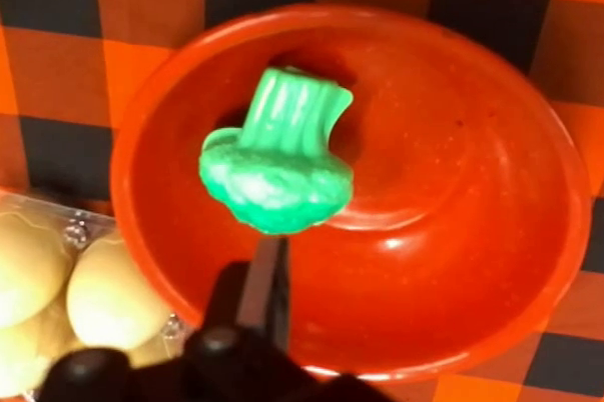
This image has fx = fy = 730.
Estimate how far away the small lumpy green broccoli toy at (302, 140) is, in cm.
25.9
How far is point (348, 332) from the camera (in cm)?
30.0
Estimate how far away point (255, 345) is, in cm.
11.4
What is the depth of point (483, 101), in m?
0.264
